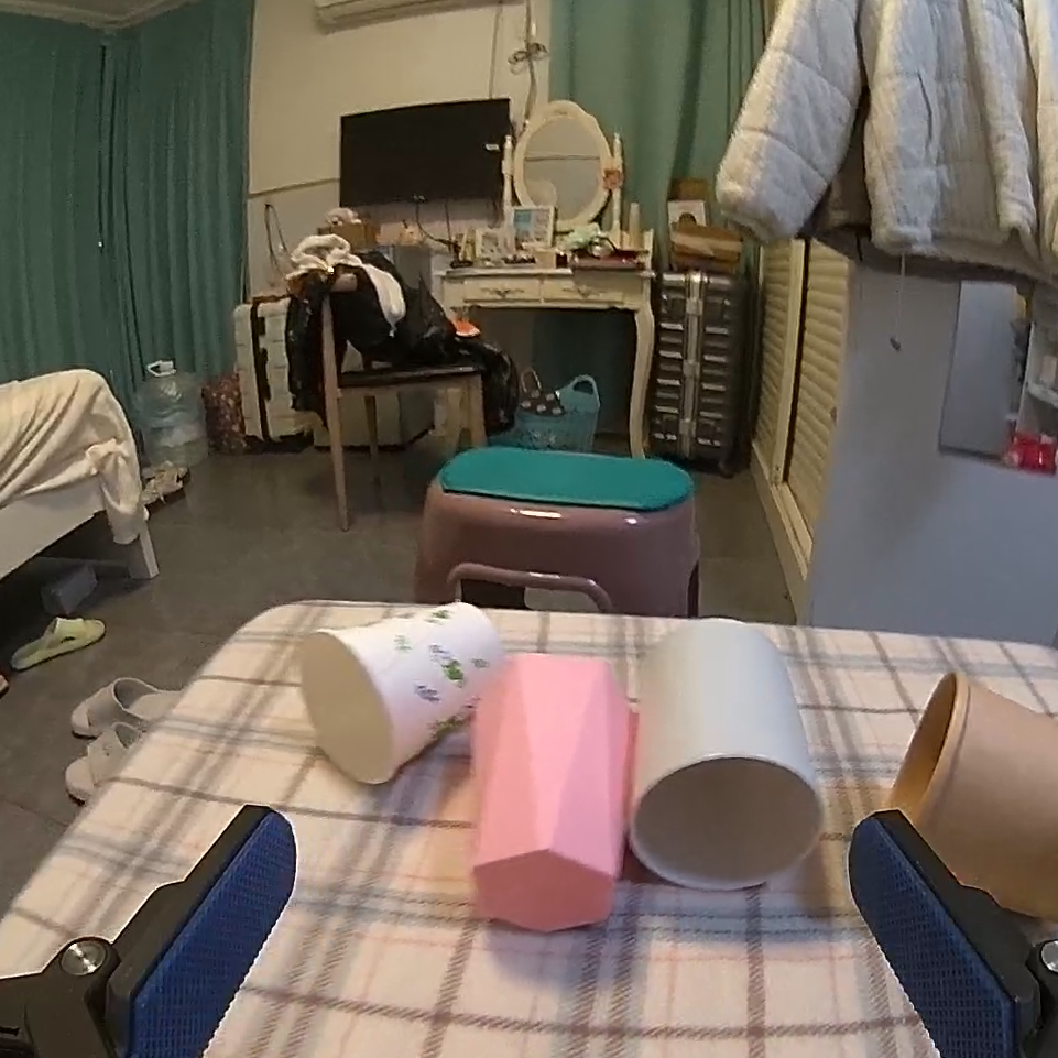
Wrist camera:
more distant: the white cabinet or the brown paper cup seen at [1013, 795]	The white cabinet.
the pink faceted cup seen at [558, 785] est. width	0.055 meters.
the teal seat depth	0.800 meters.
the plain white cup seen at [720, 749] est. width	0.063 meters.
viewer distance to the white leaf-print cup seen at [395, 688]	0.270 meters.
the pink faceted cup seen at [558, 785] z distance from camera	0.224 meters.
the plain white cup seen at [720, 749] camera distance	0.218 meters.
